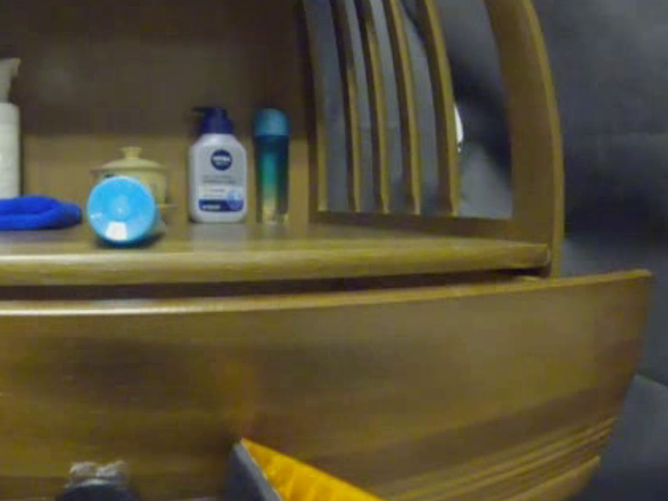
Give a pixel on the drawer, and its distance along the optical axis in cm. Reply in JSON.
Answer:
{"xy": [91, 390], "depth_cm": 12.7}

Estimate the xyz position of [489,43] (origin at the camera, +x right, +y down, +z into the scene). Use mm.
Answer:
(331, -410, 841)

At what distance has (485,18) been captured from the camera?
0.833 metres

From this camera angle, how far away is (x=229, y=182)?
52.3 centimetres

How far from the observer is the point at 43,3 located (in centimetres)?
43.9

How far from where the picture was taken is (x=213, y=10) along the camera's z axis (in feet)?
1.751

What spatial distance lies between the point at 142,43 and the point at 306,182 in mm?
259

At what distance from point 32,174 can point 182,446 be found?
0.438 meters

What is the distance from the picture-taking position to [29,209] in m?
0.337

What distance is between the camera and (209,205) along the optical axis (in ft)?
1.692

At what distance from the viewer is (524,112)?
1.012 feet

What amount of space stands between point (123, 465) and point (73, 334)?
5.1cm

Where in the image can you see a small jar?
(134,169)

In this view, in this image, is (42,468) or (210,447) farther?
(210,447)

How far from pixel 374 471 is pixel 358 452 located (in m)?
0.015

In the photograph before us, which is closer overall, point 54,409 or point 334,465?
point 54,409

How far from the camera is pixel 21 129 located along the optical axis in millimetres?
443

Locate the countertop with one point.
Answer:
[345, 258]

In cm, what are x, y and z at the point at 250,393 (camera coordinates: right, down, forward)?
(-2.3, 5.0, 15.0)

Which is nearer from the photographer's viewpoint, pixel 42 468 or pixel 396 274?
pixel 42 468
